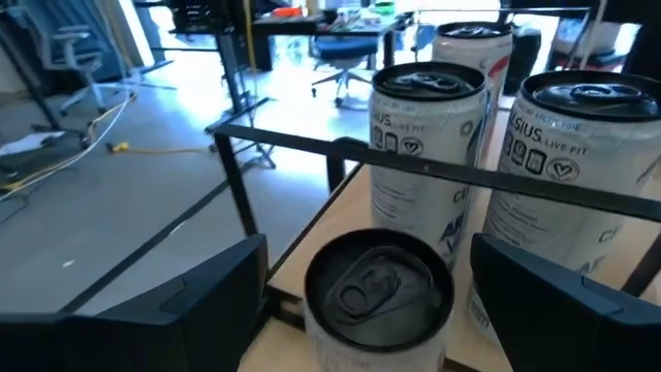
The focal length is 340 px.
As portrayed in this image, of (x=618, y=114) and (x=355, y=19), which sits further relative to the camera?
(x=355, y=19)

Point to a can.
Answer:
[377, 291]

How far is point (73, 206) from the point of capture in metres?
1.811

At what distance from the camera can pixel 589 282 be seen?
2.76 inches

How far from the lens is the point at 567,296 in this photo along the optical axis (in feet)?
0.215

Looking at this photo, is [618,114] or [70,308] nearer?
[618,114]

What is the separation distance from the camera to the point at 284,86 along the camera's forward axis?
126.38 inches

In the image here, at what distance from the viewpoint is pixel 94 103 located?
3.024 metres

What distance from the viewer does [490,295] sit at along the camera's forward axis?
0.304 feet

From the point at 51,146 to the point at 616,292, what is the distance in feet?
10.091

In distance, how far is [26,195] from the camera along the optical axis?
6.358 feet

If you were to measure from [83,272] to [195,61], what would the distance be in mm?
2608

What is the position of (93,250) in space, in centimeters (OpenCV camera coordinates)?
(-109.6, 27.9, 151.2)

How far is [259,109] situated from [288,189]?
1299 millimetres

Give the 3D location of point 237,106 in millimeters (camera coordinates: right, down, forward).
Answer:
(-781, -668, 2702)

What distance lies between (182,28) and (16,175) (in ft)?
4.681

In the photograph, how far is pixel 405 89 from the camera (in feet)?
0.484

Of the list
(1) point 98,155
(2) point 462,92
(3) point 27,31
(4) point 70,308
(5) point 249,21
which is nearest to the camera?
(2) point 462,92
